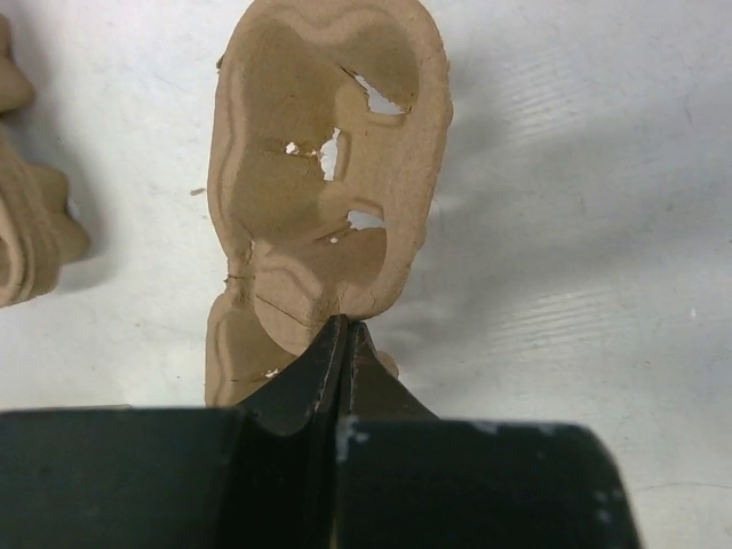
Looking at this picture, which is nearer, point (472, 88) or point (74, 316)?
point (472, 88)

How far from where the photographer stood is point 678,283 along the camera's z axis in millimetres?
206

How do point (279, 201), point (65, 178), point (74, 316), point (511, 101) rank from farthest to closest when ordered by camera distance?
point (74, 316), point (65, 178), point (511, 101), point (279, 201)

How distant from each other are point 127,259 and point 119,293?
0.03m

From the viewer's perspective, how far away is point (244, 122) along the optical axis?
0.17 m

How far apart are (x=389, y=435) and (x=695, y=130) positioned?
22.2 centimetres

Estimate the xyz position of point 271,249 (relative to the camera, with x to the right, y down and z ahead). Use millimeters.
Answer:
(-36, -12, 176)

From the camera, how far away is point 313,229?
19.1 cm

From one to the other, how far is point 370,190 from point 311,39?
6.2cm

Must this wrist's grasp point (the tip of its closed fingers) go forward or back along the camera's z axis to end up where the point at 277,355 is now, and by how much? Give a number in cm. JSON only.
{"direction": "forward", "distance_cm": 6.7}

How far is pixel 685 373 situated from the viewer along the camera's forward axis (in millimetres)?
215

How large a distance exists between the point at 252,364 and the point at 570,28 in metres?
0.21

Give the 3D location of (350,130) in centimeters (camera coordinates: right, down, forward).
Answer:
(-0.6, -6.3, 19.2)

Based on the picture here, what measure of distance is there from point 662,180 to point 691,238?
0.03 m

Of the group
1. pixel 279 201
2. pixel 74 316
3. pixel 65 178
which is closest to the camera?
pixel 279 201

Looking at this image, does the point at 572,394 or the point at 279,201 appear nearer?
the point at 279,201

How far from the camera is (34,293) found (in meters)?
0.29

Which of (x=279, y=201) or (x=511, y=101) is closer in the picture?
(x=279, y=201)

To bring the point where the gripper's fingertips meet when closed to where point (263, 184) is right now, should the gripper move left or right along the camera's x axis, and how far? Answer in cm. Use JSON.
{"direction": "left", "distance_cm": 3.6}

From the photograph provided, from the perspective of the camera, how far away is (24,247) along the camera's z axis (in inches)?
10.68

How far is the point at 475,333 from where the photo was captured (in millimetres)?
248

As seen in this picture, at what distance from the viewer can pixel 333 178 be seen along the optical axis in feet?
0.66

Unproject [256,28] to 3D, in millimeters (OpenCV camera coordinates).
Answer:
(-37, -88, 156)

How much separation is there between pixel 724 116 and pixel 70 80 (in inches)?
14.74

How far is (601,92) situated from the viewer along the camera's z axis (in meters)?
0.20

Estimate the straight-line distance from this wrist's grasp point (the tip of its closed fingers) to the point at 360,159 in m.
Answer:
0.08

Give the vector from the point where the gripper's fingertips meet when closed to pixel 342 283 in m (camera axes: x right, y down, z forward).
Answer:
(-0.002, -0.016, 0.005)
